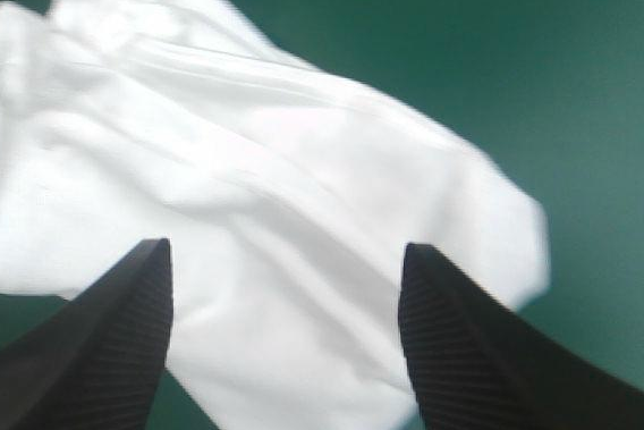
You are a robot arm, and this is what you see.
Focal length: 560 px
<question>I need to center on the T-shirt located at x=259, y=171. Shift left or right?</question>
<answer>left</answer>
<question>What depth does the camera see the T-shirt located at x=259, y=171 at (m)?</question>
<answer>0.262</answer>
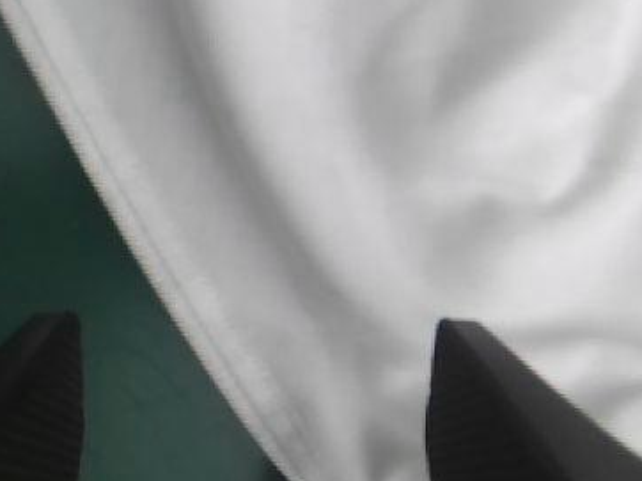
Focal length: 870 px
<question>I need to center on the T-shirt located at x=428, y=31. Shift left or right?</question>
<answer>right</answer>
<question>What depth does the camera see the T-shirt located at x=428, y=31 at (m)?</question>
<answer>0.183</answer>
